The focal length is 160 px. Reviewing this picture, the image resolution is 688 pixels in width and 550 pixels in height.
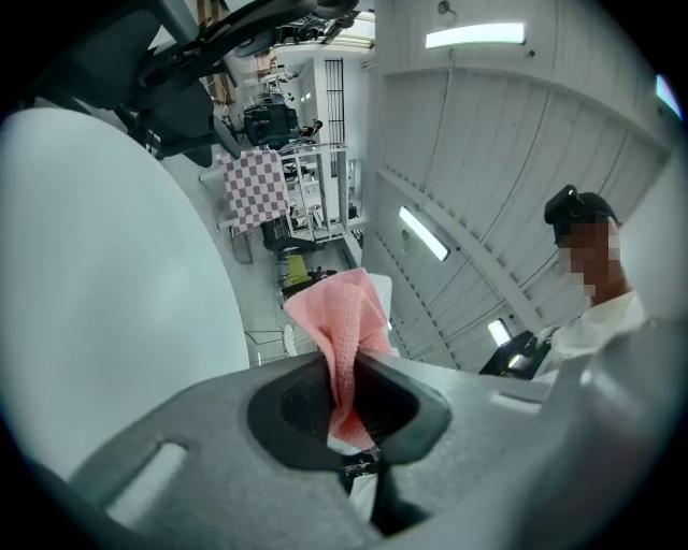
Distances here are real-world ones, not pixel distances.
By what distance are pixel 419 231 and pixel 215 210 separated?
109.19 inches

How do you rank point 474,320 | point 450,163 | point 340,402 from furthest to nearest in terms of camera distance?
point 474,320
point 450,163
point 340,402

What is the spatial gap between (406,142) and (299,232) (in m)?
2.987

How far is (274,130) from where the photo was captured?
2082 mm

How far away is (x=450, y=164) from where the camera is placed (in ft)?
5.915

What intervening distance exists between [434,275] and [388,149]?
110.21 inches

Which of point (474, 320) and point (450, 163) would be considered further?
point (474, 320)

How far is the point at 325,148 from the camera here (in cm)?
244.7

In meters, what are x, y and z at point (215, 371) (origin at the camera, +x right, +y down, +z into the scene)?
(-0.202, 0.159, 0.193)

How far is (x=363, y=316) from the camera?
0.102 meters

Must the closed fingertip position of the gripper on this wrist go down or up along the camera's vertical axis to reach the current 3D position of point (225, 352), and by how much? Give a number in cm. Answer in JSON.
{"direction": "down", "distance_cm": 10.0}

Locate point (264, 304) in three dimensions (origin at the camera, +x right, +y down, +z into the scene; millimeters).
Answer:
(-1238, 529, 2392)

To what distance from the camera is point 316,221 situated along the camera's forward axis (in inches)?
151.33

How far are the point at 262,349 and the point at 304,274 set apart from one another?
2096mm

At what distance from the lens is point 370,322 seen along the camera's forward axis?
0.104 meters

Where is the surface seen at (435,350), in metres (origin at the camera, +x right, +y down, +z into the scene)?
(2.037, 1.760, 3.088)

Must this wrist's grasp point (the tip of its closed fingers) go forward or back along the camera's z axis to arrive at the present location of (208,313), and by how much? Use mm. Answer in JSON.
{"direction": "forward", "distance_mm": 124}

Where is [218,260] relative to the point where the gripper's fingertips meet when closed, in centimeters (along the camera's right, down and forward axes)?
(-28.1, -7.7, 19.5)

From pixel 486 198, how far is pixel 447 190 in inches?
25.20

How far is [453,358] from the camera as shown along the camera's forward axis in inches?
102.42

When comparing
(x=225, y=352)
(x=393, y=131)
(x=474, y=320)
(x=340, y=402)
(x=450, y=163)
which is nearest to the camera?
(x=340, y=402)

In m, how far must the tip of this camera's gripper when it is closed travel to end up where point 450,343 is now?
3.525

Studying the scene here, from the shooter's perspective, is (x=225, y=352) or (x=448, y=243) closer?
(x=225, y=352)

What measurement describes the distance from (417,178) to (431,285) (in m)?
2.001

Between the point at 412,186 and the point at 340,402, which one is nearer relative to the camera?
the point at 340,402

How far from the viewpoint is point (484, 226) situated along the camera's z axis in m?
1.639

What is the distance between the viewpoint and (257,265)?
2488 mm
